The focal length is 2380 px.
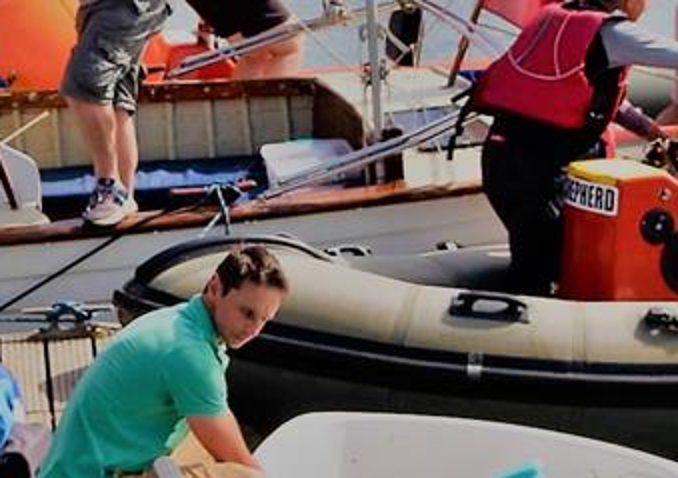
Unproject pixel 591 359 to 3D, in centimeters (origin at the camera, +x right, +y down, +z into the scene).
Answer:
(87, 41, 823)

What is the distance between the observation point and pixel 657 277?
8578 mm

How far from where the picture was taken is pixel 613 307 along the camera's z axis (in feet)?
27.6

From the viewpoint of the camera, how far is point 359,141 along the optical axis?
33.0ft

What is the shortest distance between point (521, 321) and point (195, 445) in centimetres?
252

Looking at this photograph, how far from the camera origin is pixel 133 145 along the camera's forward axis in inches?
362

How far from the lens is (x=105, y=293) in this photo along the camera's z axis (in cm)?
925

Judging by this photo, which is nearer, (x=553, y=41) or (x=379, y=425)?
(x=379, y=425)

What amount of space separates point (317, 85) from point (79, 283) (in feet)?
5.87

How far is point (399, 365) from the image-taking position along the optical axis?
8.27 meters

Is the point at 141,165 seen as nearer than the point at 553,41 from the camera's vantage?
No

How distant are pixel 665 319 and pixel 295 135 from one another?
2.69 m

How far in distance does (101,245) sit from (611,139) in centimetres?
199

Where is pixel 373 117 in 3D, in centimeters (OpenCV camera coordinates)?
(14, -50, 980)

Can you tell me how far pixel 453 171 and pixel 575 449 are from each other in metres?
3.27

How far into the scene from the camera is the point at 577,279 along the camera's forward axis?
8.70 m

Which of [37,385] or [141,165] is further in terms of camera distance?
[141,165]

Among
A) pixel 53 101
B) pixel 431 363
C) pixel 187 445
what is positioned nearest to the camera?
pixel 187 445

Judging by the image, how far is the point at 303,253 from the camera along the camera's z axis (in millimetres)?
8789

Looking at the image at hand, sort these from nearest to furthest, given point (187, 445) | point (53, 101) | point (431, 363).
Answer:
point (187, 445), point (431, 363), point (53, 101)

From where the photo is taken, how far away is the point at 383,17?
12899 millimetres

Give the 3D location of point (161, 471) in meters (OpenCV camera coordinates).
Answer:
(-0.26, 0.34, 3.50)

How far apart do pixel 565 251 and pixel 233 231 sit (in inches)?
53.0
